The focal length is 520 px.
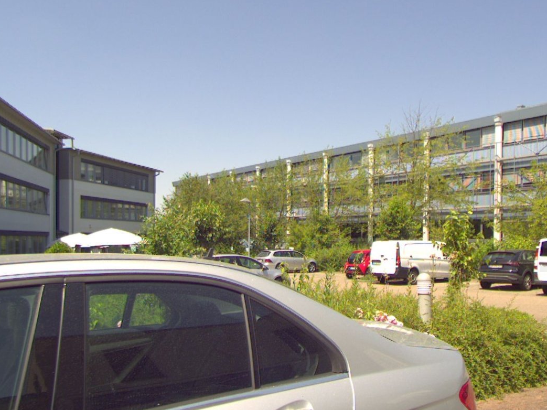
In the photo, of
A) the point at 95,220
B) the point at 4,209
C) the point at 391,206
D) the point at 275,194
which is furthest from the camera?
the point at 95,220

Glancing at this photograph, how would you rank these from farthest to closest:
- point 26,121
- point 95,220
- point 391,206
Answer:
point 95,220 > point 26,121 > point 391,206

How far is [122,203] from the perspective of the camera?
5287 centimetres

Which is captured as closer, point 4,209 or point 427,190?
point 4,209

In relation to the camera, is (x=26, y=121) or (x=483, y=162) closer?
(x=26, y=121)

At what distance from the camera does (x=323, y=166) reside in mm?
51713

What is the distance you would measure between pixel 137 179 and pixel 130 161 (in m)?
2.24

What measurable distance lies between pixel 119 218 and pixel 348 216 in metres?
22.9

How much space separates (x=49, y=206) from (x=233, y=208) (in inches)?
672

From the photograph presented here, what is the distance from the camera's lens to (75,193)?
45.0 metres

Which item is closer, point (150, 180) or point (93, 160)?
point (93, 160)

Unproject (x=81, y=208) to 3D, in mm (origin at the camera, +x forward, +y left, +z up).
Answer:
(46255, 17475, -306)

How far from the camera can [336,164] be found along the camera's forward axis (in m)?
44.9

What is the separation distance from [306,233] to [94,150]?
20699 mm

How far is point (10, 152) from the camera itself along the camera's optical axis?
32.2m

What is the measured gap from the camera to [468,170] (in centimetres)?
3417

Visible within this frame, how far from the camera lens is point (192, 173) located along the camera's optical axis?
4929 centimetres

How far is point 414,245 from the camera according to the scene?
2310 cm

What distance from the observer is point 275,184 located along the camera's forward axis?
45.7 m

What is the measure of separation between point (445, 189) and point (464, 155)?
5.28m

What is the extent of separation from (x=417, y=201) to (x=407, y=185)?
4.03ft

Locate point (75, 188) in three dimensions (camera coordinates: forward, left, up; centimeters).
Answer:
(4505, 1754, 136)

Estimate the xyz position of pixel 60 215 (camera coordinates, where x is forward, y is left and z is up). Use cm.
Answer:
(4394, 1849, -92)
